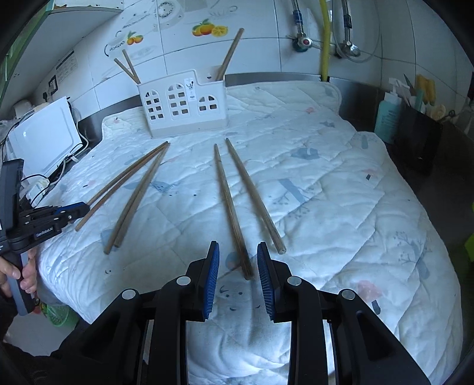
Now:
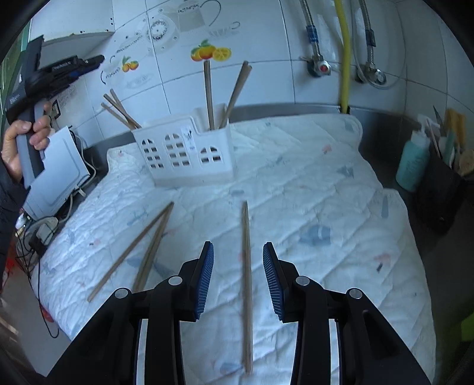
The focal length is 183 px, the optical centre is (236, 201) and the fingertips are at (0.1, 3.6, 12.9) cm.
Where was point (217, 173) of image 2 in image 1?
[212, 121]
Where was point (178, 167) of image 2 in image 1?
[177, 116]
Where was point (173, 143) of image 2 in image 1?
[175, 93]
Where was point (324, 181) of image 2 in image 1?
[309, 128]
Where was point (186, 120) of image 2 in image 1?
[189, 73]
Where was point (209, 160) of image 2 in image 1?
[206, 108]
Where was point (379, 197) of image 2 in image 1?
[358, 136]
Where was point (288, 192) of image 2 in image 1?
[277, 132]
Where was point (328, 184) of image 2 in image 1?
[312, 129]
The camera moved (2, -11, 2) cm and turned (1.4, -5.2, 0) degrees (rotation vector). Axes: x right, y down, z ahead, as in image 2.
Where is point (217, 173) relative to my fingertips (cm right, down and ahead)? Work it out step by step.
In image 1: (212, 121)
Lens distortion: too large to triangulate
Depth ≈ 34.8 cm
Right of the camera = (x - centre x) * depth / focal length = (217 - 236) * 34.8 / 183 = -3.6 cm
Down from the camera = (y - centre y) * depth / focal length = (173 - 201) * 34.8 / 183 = -5.3 cm
From the fingertips = (right, down, depth) - fingertips = (-3.6, -5.3, 34.8) - (0.1, 3.6, 12.9) = (-3.7, -8.9, 21.9) cm
Between the fingers? no
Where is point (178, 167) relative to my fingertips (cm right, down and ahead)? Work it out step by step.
In image 1: (177, 116)
Lens distortion: too large to triangulate
Depth ≈ 34.6 cm
Right of the camera ≈ -11.4 cm
Down from the camera ≈ -6.7 cm
From the fingertips = (right, down, depth) - fingertips = (-11.4, -6.7, 34.6) - (0.1, 3.6, 12.9) = (-11.5, -10.3, 21.7) cm
Between the fingers? no
